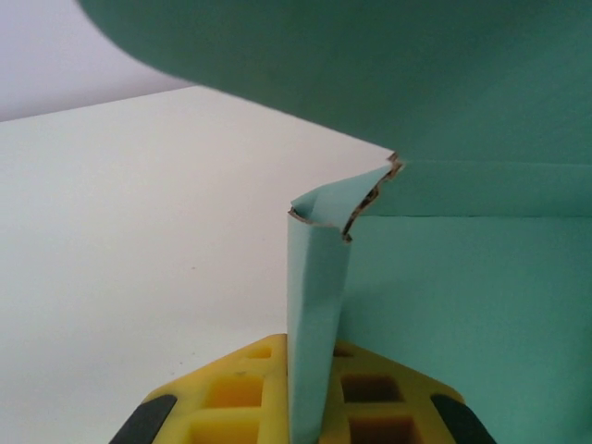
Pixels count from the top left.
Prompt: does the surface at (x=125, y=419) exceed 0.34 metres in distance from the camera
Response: No.

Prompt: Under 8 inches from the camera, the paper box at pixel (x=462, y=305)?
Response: Yes.

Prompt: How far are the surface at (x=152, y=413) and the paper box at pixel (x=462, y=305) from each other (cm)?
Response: 13.1 centimetres.

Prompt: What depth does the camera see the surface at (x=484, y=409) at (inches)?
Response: 5.6 inches.

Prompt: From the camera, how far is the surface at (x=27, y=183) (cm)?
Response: 35.3 centimetres.

